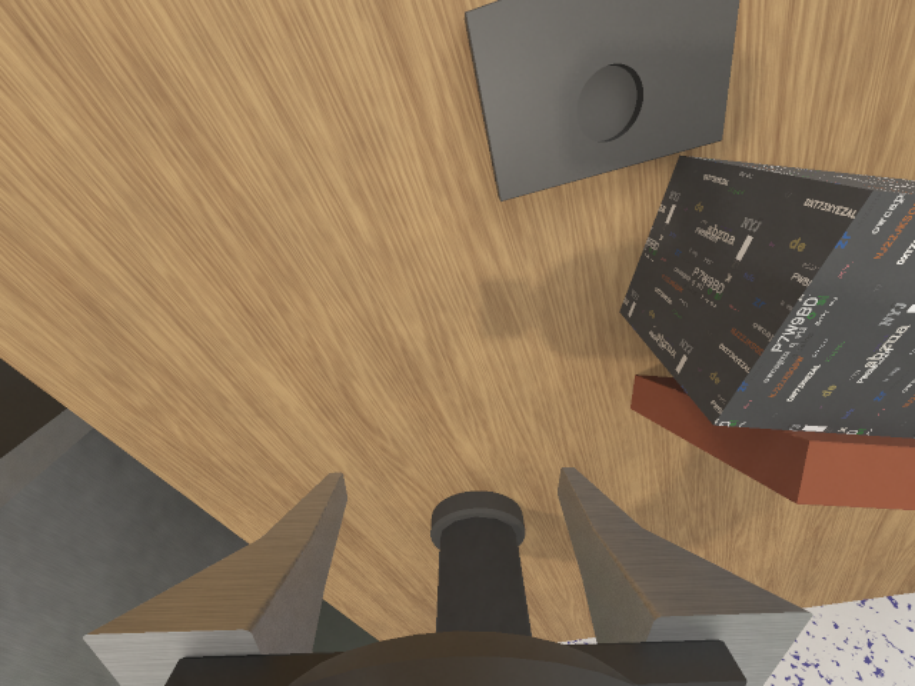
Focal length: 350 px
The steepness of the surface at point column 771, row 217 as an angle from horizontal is 90°.
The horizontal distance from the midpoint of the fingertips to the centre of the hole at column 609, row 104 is 11.6 cm.
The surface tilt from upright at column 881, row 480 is 64°.
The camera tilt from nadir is 33°.
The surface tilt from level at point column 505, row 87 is 0°.
